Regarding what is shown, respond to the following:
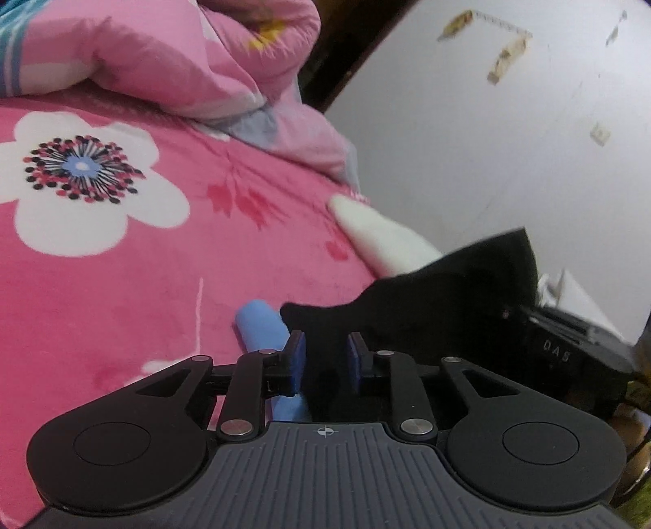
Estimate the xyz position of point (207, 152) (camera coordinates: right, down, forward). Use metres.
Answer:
(-0.175, -0.168, 0.401)

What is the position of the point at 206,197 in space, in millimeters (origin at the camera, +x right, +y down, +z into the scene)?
(-135, -79, 321)

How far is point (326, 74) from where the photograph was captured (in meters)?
2.04

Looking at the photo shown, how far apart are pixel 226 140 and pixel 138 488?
0.55m

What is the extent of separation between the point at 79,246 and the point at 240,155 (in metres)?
0.36

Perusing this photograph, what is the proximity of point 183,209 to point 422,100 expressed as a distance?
61.37 inches

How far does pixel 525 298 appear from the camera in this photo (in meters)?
0.19

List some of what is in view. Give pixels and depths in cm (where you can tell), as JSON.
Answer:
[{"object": "pink floral bedsheet", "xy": [121, 285], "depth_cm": 16.7}, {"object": "hook rail", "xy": [501, 23]}]

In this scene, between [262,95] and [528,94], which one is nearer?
[262,95]

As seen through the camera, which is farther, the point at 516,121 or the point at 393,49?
the point at 393,49

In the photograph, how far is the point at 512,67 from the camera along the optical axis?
1049 mm

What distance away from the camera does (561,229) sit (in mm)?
970

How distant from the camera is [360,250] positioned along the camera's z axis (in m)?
0.47

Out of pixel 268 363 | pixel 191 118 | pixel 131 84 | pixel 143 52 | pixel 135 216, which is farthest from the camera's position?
pixel 191 118

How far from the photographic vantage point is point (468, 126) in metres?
1.24

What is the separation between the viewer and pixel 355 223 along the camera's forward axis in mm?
496

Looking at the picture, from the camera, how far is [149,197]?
253mm

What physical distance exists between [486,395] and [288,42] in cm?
64.9
